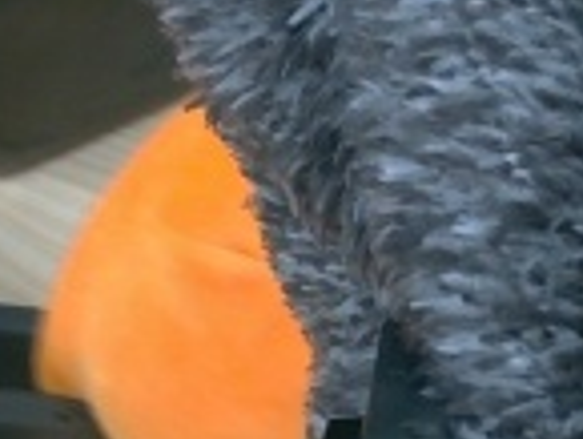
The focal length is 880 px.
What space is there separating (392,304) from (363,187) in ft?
0.04

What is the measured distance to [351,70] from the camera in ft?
0.27

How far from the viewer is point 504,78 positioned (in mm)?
74

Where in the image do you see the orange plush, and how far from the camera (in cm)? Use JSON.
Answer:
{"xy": [174, 376], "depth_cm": 17.3}

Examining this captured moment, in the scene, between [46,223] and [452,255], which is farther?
[46,223]

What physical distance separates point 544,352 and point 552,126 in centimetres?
1.9

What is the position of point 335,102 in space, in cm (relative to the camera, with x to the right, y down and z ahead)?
(0.5, -1.1, 8.5)

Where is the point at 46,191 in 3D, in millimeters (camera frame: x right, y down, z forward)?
(-88, -9, 346)

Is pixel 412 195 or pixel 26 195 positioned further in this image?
pixel 26 195

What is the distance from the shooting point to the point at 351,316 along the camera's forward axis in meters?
0.09

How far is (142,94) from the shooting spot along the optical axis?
34.5 centimetres

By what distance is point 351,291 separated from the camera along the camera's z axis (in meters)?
0.09

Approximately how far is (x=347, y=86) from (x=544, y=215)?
0.02 meters

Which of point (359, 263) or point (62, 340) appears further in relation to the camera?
point (62, 340)

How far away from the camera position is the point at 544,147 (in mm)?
73

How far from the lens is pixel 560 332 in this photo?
73 millimetres

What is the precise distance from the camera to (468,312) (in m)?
0.07

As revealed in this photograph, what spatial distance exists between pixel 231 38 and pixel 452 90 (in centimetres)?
2.4
